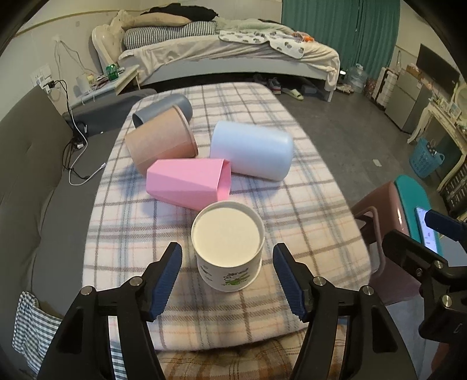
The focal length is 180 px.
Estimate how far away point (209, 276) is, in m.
0.14
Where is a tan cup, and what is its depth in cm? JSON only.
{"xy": [166, 136], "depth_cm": 21.7}
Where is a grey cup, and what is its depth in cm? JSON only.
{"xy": [156, 108], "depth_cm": 26.8}
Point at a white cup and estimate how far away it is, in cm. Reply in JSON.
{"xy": [227, 231], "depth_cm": 12.9}
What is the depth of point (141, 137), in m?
0.21
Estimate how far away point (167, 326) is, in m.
0.15
